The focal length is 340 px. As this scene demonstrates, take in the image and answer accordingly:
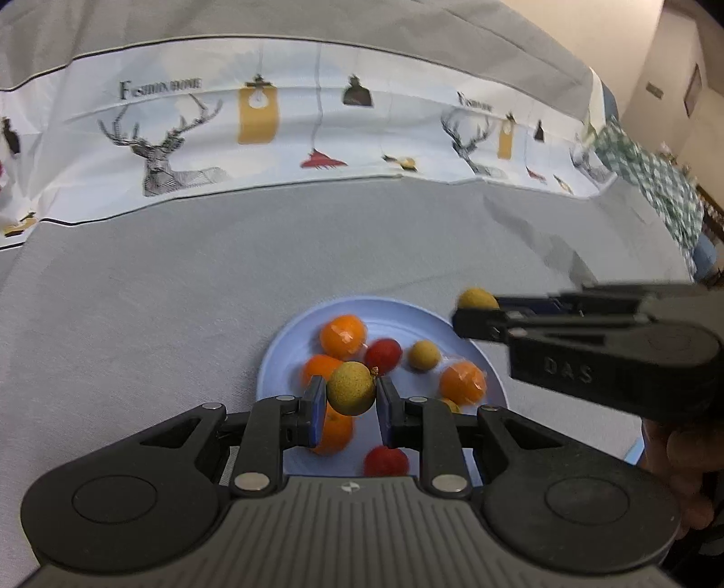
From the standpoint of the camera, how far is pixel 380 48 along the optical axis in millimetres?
473

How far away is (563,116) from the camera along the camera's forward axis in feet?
2.609

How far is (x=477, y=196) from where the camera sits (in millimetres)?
536

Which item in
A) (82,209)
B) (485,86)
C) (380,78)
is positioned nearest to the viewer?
(82,209)

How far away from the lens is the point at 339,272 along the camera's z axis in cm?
35.5

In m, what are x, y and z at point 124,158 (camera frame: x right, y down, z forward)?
(-0.332, -0.211, 0.373)

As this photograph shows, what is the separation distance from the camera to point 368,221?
0.426 metres

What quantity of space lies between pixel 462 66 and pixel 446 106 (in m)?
0.109

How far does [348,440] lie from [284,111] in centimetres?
47.9

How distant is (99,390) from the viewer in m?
0.201

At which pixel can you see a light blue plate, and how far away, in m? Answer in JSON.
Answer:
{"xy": [290, 344], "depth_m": 0.259}

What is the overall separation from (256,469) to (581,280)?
55.4 cm

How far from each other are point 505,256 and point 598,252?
1.096ft

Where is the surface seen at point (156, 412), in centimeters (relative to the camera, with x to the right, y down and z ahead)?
(-14.5, 8.0, 20.9)

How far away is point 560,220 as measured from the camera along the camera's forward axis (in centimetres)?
62.6

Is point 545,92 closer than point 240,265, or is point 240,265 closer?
point 240,265

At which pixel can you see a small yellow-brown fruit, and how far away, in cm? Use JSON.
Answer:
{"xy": [424, 355], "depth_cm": 28.1}

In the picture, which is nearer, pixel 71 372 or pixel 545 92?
pixel 71 372

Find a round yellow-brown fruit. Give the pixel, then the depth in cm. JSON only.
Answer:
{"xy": [351, 388], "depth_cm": 14.1}

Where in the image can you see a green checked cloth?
[656, 181]

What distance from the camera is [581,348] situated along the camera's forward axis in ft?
0.312
